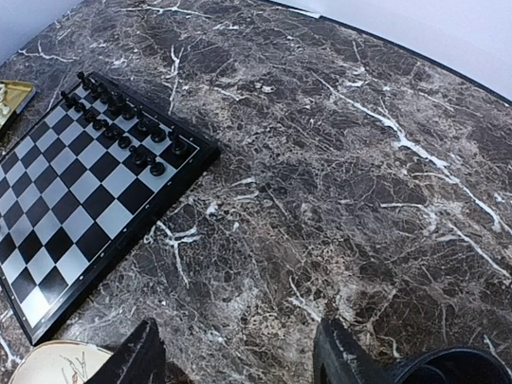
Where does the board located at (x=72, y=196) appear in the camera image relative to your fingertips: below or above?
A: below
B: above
B
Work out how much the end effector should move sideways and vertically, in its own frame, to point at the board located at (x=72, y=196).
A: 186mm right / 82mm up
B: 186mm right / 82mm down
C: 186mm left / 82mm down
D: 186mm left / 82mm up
C
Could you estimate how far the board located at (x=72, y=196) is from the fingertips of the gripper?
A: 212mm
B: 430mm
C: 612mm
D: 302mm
D
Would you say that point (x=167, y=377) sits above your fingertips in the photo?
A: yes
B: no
B
